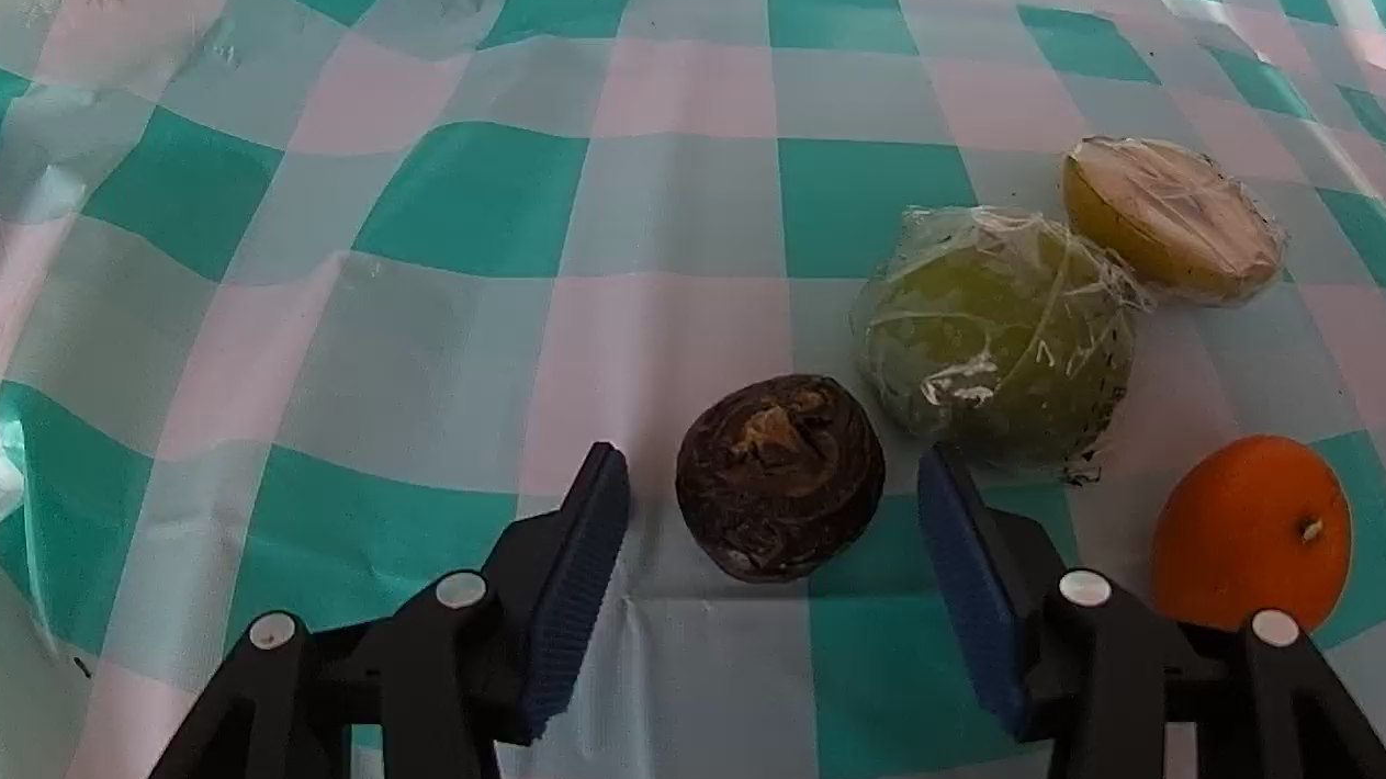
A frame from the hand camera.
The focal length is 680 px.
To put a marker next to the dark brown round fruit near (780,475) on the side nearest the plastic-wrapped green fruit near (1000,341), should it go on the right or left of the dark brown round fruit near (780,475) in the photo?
right
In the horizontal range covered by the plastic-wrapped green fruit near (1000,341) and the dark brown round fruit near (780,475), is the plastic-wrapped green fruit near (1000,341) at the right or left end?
right
